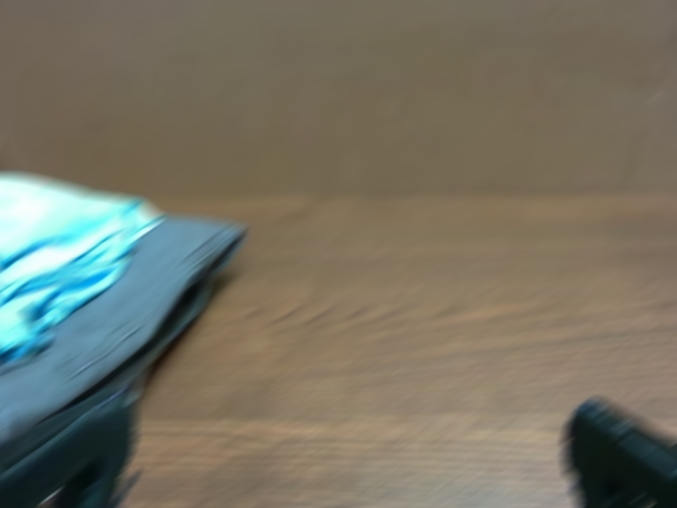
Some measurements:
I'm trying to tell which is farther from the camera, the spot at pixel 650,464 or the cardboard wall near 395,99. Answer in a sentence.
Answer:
In this photo, of the spot at pixel 650,464 and the cardboard wall near 395,99, the more distant one is the cardboard wall near 395,99.
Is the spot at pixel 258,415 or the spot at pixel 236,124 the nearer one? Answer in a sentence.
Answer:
Comparing how far the spot at pixel 258,415 and the spot at pixel 236,124 are from the camera, the nearer is the spot at pixel 258,415.
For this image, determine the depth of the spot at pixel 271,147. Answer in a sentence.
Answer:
From the viewpoint of this photo, the spot at pixel 271,147 is 23.0 inches away.
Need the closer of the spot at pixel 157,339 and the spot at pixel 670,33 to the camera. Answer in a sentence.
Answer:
The nearer to the camera, of the spot at pixel 157,339 and the spot at pixel 670,33, is the spot at pixel 157,339.
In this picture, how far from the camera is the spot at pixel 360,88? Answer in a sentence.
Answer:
The z-distance from the camera to the spot at pixel 360,88 is 21.4 inches.
